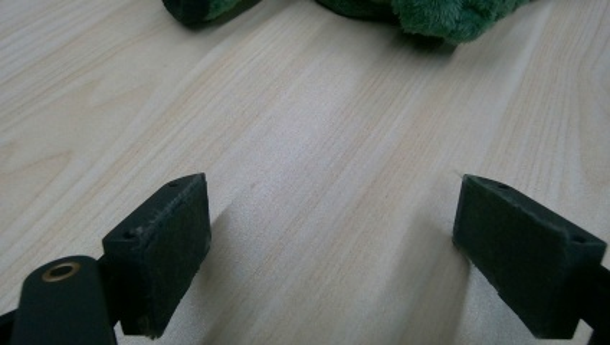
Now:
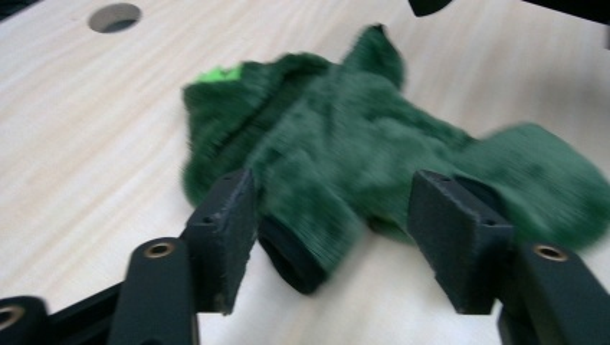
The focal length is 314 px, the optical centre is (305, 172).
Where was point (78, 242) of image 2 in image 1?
out of view
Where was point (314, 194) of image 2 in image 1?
out of view
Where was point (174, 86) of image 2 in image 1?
out of view
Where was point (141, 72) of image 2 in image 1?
out of view
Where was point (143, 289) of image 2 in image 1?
on the gripper
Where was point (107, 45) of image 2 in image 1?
out of view
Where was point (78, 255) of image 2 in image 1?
out of view
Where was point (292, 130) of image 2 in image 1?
out of view
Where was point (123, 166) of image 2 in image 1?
out of view
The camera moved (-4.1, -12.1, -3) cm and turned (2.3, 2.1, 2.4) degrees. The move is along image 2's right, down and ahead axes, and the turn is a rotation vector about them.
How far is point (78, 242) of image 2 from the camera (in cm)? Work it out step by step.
Match in image 1: out of view, so can't triangulate
Depth by eye: about 19.0 cm
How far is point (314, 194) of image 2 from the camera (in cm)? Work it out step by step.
Match in image 1: out of view, so can't triangulate
Depth by eye: about 16.1 cm
